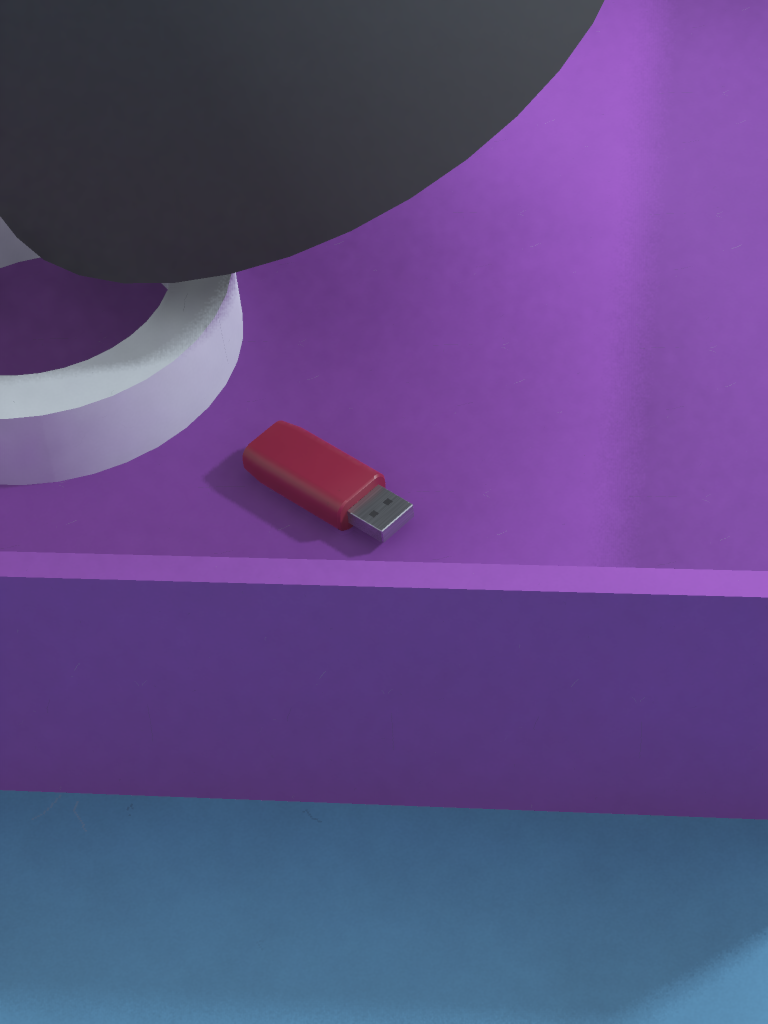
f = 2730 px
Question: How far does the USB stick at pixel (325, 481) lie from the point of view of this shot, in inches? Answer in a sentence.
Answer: I'd estimate 27.2 inches.

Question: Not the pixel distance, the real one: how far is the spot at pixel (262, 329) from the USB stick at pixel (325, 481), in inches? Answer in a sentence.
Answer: I'd say 2.9 inches.

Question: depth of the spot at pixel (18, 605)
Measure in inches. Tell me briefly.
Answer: Looks like 23.5 inches.

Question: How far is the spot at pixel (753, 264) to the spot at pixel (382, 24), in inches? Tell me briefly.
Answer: About 6.0 inches apart.

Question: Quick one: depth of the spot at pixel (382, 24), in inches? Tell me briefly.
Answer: 25.4 inches or so.

